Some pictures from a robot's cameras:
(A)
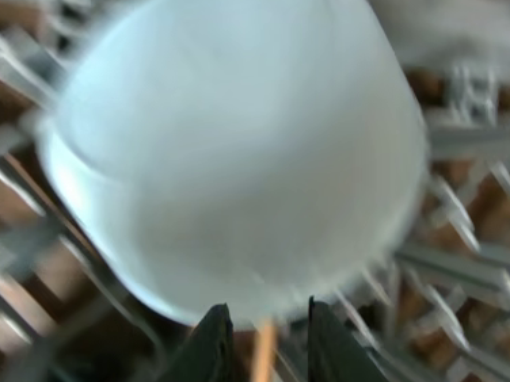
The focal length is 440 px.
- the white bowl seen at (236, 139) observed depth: 0.116 metres
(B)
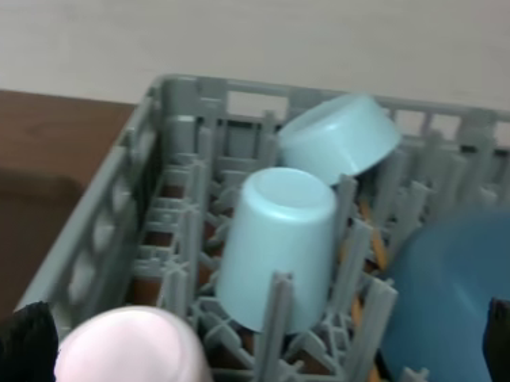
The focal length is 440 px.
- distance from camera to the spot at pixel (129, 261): 0.313 metres
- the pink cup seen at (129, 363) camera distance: 0.160 metres
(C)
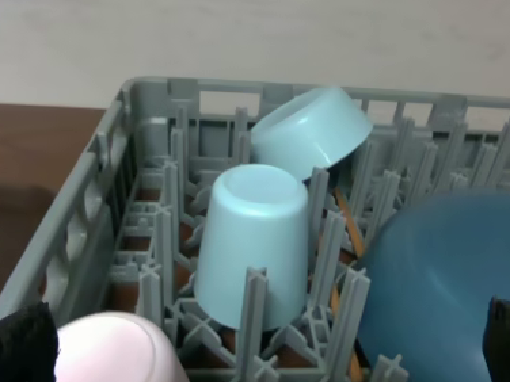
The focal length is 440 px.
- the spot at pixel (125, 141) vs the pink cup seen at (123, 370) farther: The spot at pixel (125, 141)
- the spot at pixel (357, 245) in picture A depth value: 0.127 metres
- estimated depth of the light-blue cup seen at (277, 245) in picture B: 0.244 metres
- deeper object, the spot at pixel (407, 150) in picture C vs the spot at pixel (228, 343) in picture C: The spot at pixel (407, 150) in picture C
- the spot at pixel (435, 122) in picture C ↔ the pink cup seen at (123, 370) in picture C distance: 0.418 metres
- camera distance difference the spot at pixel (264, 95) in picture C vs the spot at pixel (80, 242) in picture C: 0.176 metres
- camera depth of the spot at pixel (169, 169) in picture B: 0.442 metres
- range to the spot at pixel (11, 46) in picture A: 0.177 metres
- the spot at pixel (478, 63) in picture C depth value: 0.591 metres
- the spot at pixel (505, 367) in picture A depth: 0.214 metres
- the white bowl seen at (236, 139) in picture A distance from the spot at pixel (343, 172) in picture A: 0.031 metres
